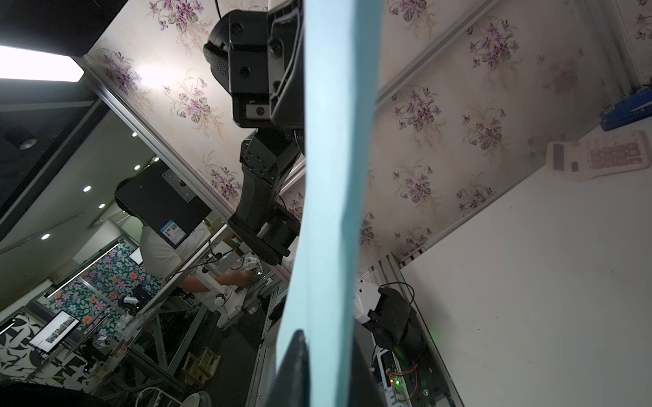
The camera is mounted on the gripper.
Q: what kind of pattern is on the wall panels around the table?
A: they have a pattern of purple flowers on a pale beige background.
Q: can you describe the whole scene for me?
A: a light blue strip of something hangs right in front of the camera, with a black robot arm behind it and a white tabletop on the right. flowery panels surround the table, and a calculator-like device sits near the far edge. off to the left, a person is in a room with ceiling lights, a screen and patterned walls.
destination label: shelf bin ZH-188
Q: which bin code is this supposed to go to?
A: ZH-188
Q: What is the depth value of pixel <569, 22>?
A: approximately 65.9cm
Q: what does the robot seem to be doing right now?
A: holding up a light blue item
